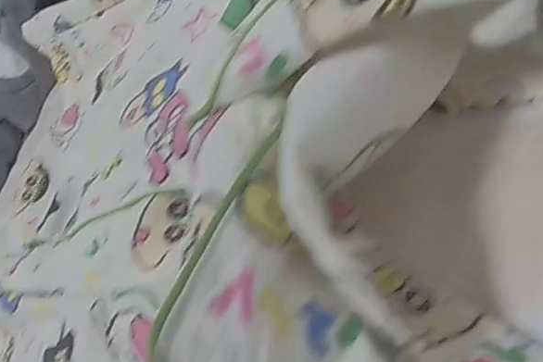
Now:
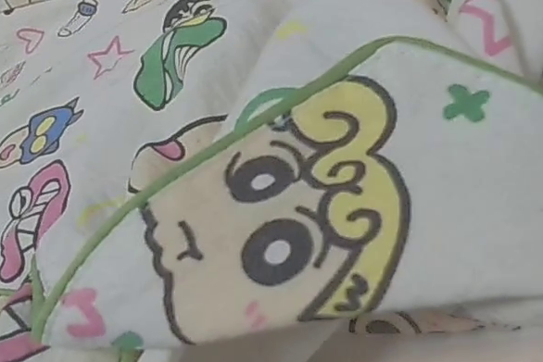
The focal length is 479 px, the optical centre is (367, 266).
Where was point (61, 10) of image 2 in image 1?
[145, 2]
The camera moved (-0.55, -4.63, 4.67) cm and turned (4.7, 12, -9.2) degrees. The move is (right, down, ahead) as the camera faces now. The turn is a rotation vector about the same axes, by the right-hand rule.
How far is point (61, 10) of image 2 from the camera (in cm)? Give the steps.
Match in image 1: (145, 2)
Lens distortion: too large to triangulate
Depth ≈ 27.7 cm
